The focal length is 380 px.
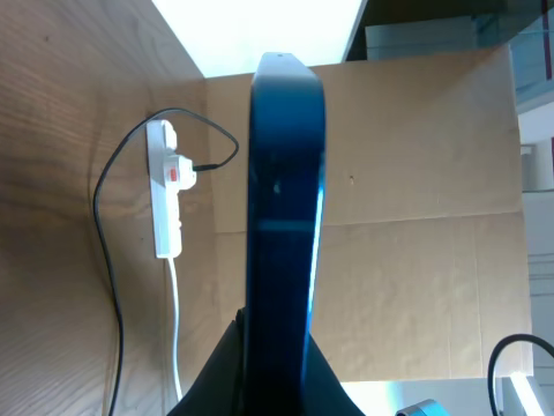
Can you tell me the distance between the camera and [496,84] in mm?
899

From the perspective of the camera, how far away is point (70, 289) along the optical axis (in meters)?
0.34

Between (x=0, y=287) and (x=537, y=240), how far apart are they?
329.2 centimetres

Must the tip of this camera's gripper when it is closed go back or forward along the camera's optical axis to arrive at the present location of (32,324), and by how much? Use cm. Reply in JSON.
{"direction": "forward", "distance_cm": 19.2}

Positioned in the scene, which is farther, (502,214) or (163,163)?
(502,214)

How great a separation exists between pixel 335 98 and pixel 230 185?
34.7 centimetres

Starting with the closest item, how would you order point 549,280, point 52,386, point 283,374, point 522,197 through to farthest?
point 283,374
point 52,386
point 522,197
point 549,280

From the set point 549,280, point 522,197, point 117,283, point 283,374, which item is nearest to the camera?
point 283,374

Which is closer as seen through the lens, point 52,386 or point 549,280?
point 52,386

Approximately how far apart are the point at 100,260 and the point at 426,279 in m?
0.79

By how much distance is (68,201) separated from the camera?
1.138 ft

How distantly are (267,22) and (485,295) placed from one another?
31.86 inches

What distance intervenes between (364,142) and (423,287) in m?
0.39

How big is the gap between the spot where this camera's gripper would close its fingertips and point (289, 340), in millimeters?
37

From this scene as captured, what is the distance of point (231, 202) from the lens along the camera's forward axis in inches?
39.12

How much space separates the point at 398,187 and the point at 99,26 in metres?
0.73

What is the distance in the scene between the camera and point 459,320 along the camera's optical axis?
0.93 m

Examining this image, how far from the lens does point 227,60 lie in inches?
35.56

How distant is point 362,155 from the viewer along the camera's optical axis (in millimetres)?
942

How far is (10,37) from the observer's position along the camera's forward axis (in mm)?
283

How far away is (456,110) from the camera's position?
0.91m

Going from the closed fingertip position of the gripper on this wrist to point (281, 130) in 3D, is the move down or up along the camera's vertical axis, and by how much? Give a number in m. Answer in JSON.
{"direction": "up", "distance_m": 0.045}

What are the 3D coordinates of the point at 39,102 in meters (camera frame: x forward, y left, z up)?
(0.312, 0.201, 0.090)

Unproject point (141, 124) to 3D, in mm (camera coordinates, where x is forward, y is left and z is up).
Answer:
(526, 192, 118)

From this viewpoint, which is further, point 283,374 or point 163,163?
point 163,163

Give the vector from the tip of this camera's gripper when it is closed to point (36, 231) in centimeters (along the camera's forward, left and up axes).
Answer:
(20.3, 19.2, 1.5)

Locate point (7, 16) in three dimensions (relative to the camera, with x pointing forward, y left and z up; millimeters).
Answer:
(280, 206, 146)
